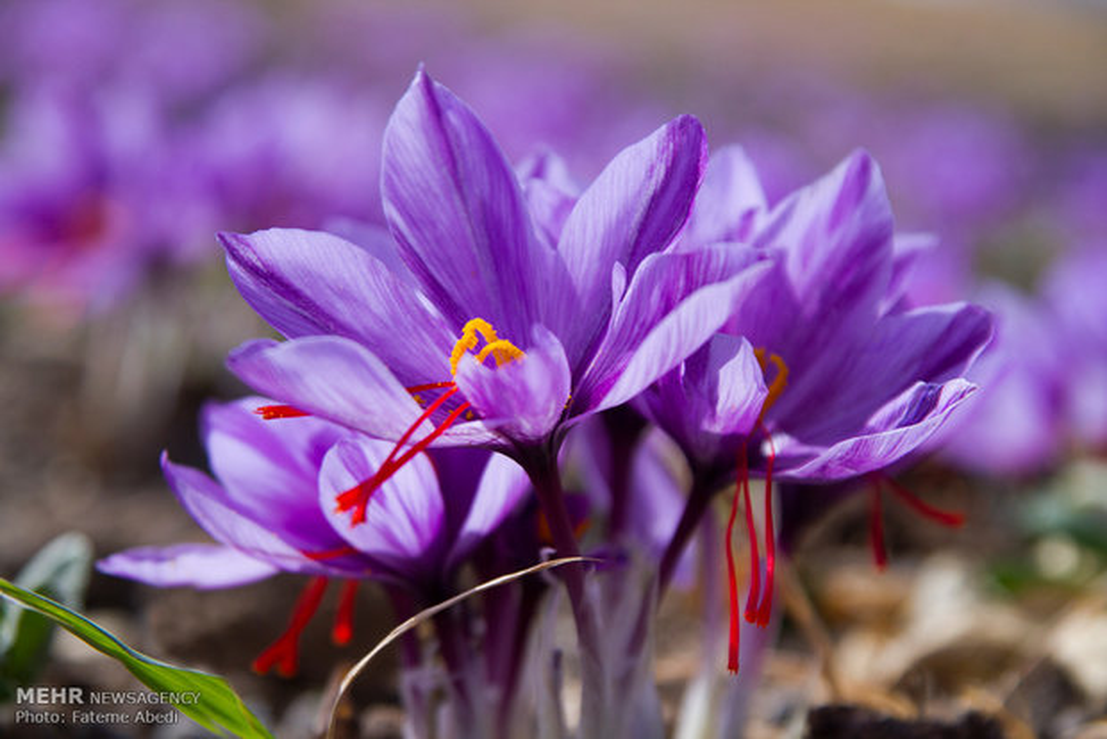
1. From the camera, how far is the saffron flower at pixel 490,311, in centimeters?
23.6 centimeters
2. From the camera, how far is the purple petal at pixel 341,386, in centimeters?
21.4 centimeters
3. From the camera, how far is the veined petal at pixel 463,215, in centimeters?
23.3 centimeters
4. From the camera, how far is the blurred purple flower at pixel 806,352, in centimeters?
25.2 centimeters
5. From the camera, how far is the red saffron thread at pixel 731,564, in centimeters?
24.1 centimeters
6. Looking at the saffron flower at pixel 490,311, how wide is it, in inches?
2.5 inches
